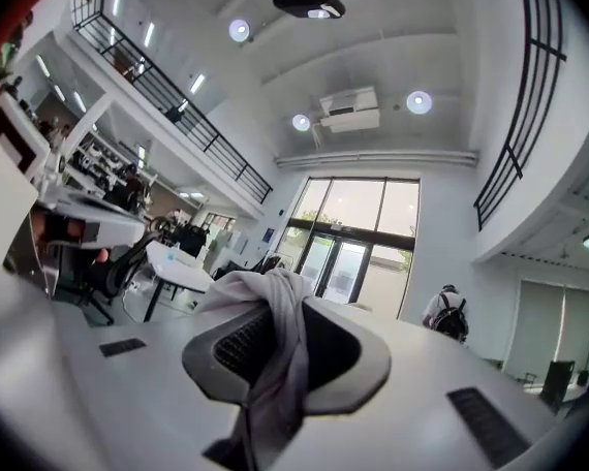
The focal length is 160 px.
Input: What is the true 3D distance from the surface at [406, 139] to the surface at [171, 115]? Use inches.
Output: 283.2 in.
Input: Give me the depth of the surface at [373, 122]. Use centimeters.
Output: 336.4 cm.
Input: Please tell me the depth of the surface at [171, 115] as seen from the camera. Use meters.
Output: 2.965 m.
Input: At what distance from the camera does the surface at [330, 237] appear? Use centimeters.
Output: 445.9 cm.
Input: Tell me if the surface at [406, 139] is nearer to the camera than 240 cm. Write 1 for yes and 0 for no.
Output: 0
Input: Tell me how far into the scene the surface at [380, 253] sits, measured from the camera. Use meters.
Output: 3.575 m.
